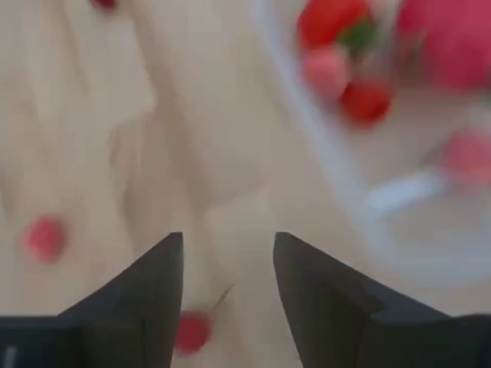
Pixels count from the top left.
To place the red fruit located at 328,15 at the red cherry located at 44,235, the robot would have to move it horizontally to the left in the image.
In image terms, the vertical direction the red fruit located at 328,15 must move to reach the red cherry is down.
